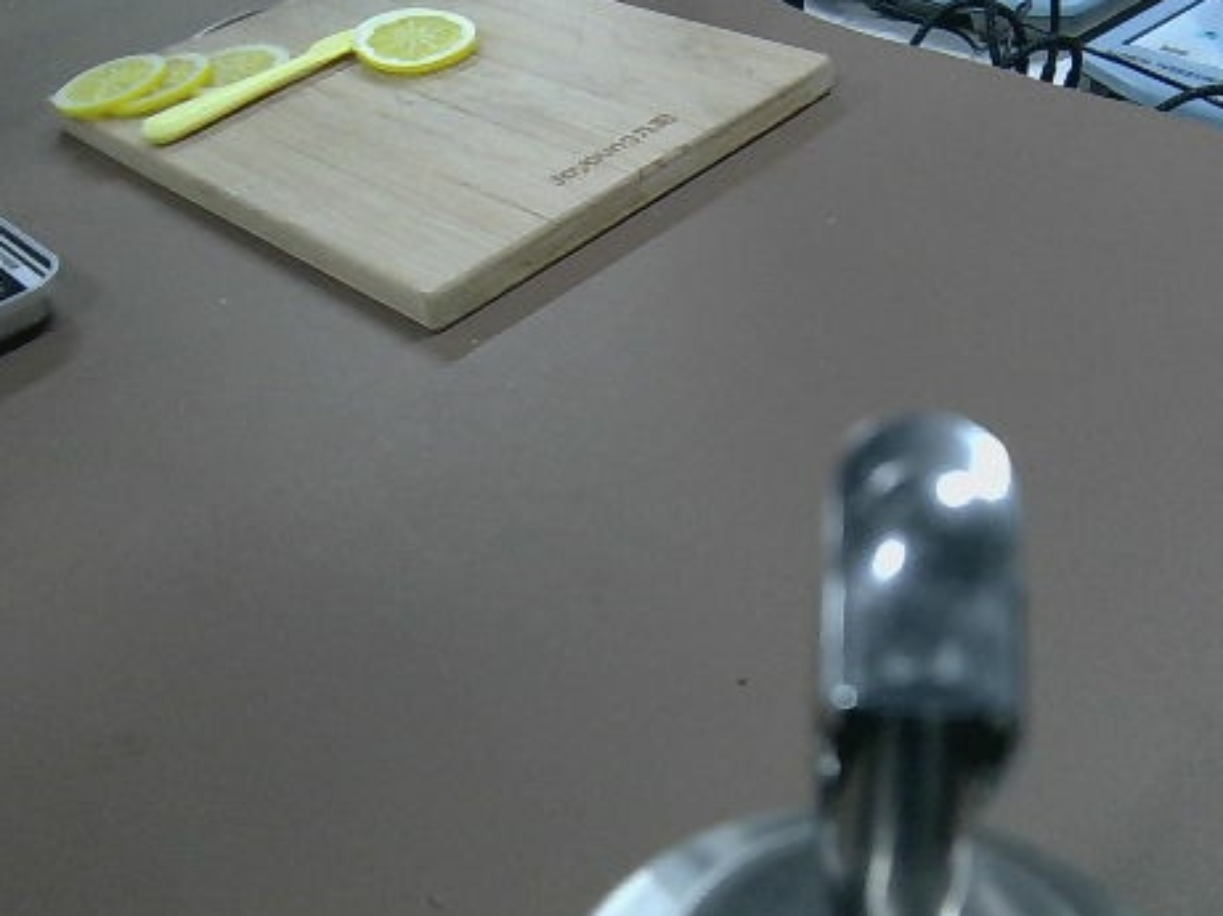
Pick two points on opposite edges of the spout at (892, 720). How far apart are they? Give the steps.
Actual size ≈ 2.1 cm
Endpoints: (821, 720), (1020, 720)
Size in pixels = 1020 - 821 = 199 px
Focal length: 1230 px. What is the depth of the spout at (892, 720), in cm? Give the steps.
Distance from the camera = focal length × actual size / size in pixels = 1230 × 2.1 / 199 = 13.0 cm
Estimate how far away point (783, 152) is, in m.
0.535
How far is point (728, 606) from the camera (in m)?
0.346
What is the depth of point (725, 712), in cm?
31.9
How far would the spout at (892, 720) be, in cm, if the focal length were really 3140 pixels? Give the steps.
Distance from the camera = focal length × actual size / size in pixels = 3140 × 2.1 / 199 = 33.1 cm
